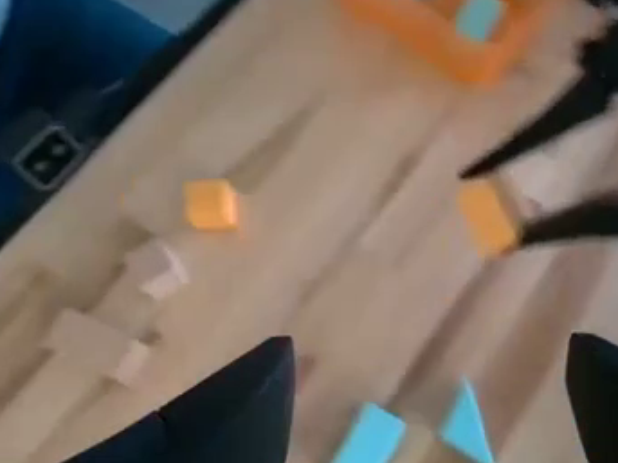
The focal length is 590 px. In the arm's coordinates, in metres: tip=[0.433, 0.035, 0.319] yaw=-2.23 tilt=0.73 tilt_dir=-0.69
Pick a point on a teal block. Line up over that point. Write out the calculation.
Teal block: pixel (375, 436)
Going straight down, the gripper lands at: (384, 449)
Gap right in the picture ≈ -0.006 m
Gap up in the picture ≈ 0.008 m
Picture right, in the arm's axes = (cos(yaw), sin(yaw)) = (cos(-2.23), sin(-2.23)) = (-0.612, -0.790)
Picture up, in the arm's axes = (-sin(yaw), cos(yaw)) = (0.790, -0.612)
Move = gap right · picture right + gap up · picture up = -0.006 · (-0.612, -0.790) + 0.008 · (0.790, -0.612) = (0.010, 0.000) m
Target = tip + move = (0.433, 0.035) + (0.010, 0.000) = (0.443, 0.035) m
Distance to move = √(0.010² + 0.000²) = 0.010 m
Lined up to begin with (within 0.02 m)? 0.010 < 0.02, so yes
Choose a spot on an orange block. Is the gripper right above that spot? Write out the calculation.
Orange block: pixel (211, 195)
Going straight down, the gripper lands at: (384, 449)
Gap right in the picture ≈ -0.131 m
Gap up in the picture ≈ 0.183 m
Picture right, in the arm's axes = (cos(yaw), sin(yaw)) = (cos(-2.23), sin(-2.23)) = (-0.612, -0.790)
Picture up, in the arm's axes = (-sin(yaw), cos(yaw)) = (0.790, -0.612)
Move = gap right · picture right + gap up · picture up = -0.131 · (-0.612, -0.790) + 0.183 · (0.790, -0.612) = (0.225, -0.009) m
Target = tip + move = (0.433, 0.035) + (0.225, -0.009) = (0.658, 0.026) m
Distance to move = √(0.225² + (-0.009)²) = 0.225 m
Lined up (within 0.02 m)? 0.225 ≥ 0.02, so no
